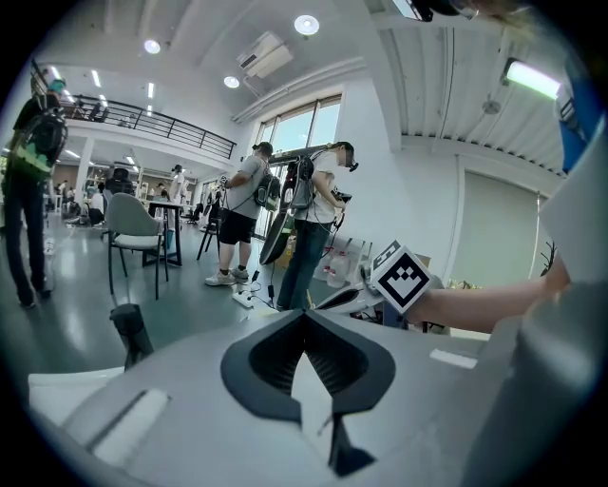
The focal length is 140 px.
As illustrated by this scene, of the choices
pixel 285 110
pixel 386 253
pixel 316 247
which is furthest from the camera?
pixel 285 110

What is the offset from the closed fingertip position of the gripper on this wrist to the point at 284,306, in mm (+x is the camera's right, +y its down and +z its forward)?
(-174, 554, 1084)

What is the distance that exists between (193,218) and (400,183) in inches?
300.97

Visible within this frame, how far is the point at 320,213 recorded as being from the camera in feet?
3.50

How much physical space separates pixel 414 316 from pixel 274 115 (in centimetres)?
633.8

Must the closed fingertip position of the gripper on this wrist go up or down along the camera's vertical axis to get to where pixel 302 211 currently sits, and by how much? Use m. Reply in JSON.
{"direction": "up", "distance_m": 0.263}

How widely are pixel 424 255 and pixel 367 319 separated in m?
2.44

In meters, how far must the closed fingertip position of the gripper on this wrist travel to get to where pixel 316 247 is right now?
1.00

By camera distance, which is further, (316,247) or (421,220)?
(421,220)

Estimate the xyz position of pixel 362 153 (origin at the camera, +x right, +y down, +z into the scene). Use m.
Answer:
(1.134, -1.630, 2.392)

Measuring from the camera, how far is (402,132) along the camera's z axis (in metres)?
1.84

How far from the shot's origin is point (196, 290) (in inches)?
45.03

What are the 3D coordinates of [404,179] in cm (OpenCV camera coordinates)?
(169.0, -99.3, 200.2)

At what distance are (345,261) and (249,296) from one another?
1.37 meters

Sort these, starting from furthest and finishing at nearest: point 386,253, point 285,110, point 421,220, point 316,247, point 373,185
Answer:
point 285,110 → point 373,185 → point 421,220 → point 316,247 → point 386,253

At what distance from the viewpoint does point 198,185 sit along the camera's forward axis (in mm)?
6720

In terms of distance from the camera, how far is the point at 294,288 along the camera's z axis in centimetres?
116.3

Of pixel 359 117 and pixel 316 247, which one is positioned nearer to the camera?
pixel 316 247

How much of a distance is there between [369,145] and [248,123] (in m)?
5.40

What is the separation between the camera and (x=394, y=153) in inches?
81.05

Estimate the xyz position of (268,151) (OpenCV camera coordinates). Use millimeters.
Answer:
(-418, -1043, 1537)

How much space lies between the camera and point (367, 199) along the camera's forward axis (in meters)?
2.37

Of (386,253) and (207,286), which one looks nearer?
(386,253)

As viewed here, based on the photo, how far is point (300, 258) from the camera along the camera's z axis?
114.1 cm

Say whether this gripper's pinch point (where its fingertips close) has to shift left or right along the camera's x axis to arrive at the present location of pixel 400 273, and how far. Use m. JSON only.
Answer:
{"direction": "right", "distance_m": 0.116}

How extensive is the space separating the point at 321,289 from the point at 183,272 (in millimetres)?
1759

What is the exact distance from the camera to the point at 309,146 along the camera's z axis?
11.286ft
